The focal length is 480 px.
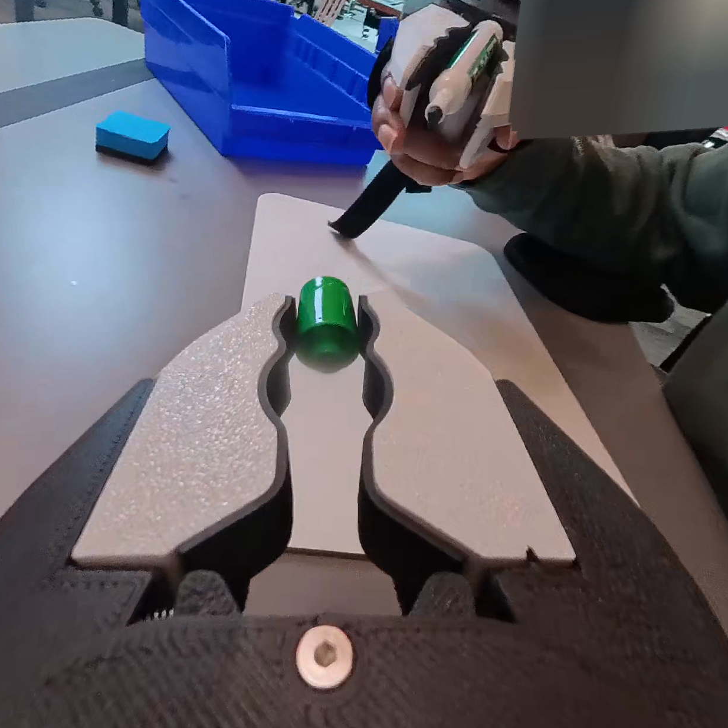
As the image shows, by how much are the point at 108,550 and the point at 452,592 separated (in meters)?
0.04

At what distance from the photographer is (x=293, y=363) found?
0.27 m

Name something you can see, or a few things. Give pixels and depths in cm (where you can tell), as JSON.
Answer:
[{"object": "green cap", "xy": [326, 320], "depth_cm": 12.2}, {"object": "counter", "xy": [6, 317], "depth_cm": 22.2}, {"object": "blue bin", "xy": [251, 72], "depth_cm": 63.7}, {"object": "small whiteboard", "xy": [429, 305]}, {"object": "blue eraser", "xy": [133, 134], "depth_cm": 36.5}]

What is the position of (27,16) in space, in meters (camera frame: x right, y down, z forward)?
(-0.507, -0.522, 0.632)

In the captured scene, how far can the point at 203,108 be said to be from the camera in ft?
1.46

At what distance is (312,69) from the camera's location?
60.1cm

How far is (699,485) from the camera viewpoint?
0.32m

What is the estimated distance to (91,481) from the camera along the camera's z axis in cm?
7.1

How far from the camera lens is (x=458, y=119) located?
28.2cm

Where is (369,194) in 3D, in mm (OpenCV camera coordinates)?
(1, -132, 356)

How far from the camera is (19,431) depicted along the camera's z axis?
0.608 ft

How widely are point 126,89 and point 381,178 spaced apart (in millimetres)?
354

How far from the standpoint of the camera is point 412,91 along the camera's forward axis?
0.24 meters
